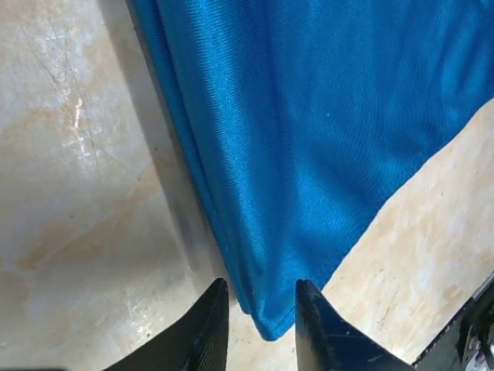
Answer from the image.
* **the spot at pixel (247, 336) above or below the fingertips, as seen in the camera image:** below
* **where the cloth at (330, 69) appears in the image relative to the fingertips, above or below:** above
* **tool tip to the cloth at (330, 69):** 8.3 centimeters
